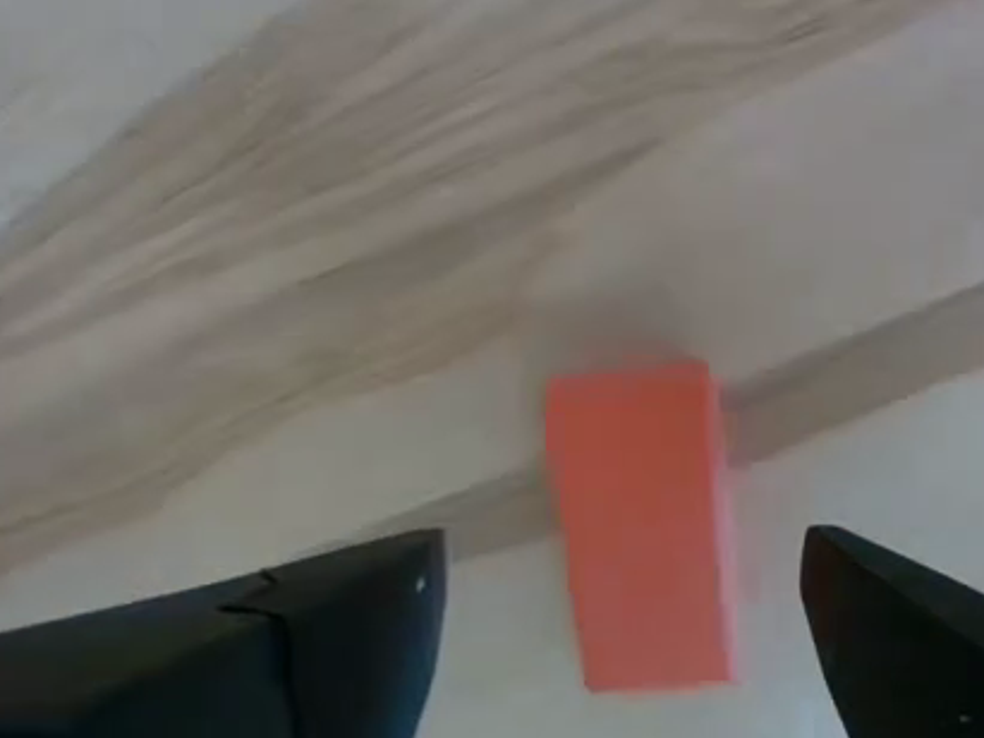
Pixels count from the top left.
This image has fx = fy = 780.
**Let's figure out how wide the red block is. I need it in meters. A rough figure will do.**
0.03

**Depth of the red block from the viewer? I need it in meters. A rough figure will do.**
0.14

